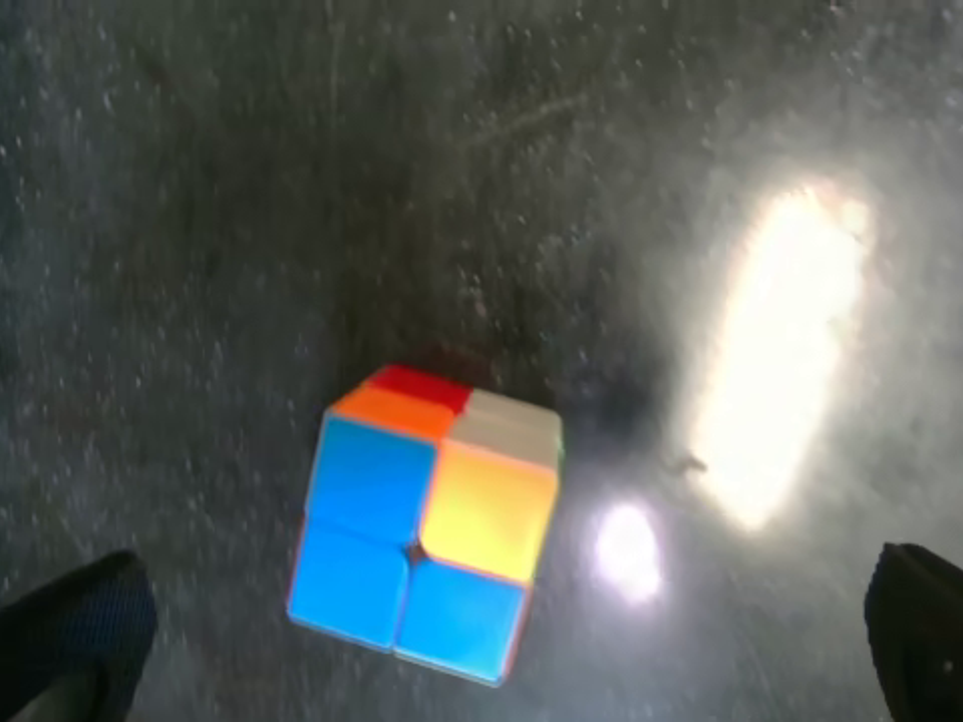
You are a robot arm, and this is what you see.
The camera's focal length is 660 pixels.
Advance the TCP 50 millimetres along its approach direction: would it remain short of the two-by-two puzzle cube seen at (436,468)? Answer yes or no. No
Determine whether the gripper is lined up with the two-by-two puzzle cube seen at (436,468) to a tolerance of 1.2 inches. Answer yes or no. Yes
